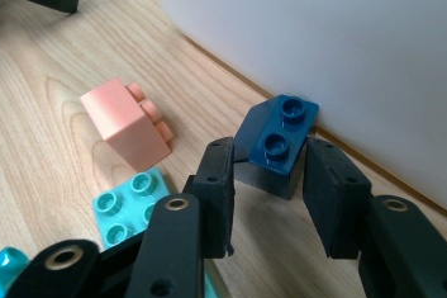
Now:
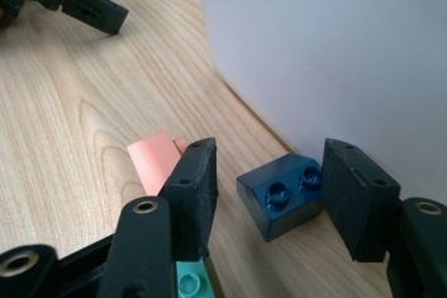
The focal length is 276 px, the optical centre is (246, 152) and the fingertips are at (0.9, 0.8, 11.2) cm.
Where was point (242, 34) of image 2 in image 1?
out of view
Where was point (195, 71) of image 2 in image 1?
[154, 31]
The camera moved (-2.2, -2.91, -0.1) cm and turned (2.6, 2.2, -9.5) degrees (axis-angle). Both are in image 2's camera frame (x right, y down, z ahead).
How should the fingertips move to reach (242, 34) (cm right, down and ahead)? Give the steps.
Match in image 1: out of view, so can't triangulate
Estimated depth ~ 12.9 cm
Right of the camera = (x - centre x) * depth / focal length = (242 - 246) * 12.9 / 276 = -0.2 cm
Down from the camera = (y - centre y) * depth / focal length = (34 - 152) * 12.9 / 276 = -5.5 cm
From the fingertips = (right, down, depth) - fingertips = (-0.2, -5.5, 12.9) - (0.9, 0.8, 11.2) = (-1.1, -6.3, 1.7) cm
Between the fingers? no
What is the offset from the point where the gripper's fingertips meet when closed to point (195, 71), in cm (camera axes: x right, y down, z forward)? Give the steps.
Match in image 1: (154, 31)
Lens distortion: small
Corrected for the turn = (154, 31) rotated by (-2.6, -2.2, 9.5) degrees = (164, 30)
Parallax in y = 30 - 71 = -41 px
Pixels from centre = 30 - 152 = -122 px
Depth = (focal length * move down - pixels from centre * move ahead) / parallax = (276 * (-2.91) - (-122) * (-0.1)) / (-41) = (-803.16 - 12.2) / (-41) = -815.36 / (-41) = 19.9 cm
Right of the camera = (x - centre x) * depth / focal length = (195 - 246) * 19.9 / 276 = -3.7 cm
Down from the camera = (y - centre y) * depth / focal length = (71 - 152) * 19.9 / 276 = -5.8 cm
From the fingertips = (right, down, depth) - fingertips = (-3.7, -5.8, 19.9) - (0.9, 0.8, 11.2) = (-4.6, -6.6, 8.7) cm
Between the fingers? no
